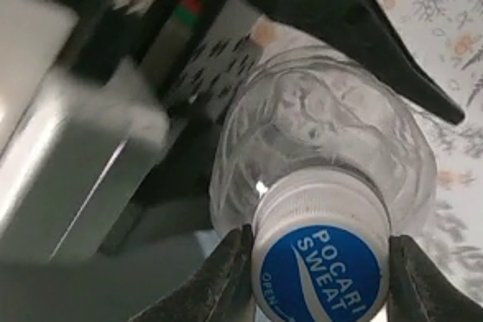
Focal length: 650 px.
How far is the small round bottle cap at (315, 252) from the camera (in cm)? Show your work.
Real span ≈ 2.6 cm
Endpoints: (256, 250), (387, 255)
Span in pixels = √((387 - 256)² + (255 - 250)²) = 131 px
Distance from the camera = focal length · real span / span in pixels = 650 · 2.6 / 131 = 12.9 cm
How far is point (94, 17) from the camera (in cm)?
11.5
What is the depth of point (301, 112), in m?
0.176
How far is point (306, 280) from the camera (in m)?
0.110
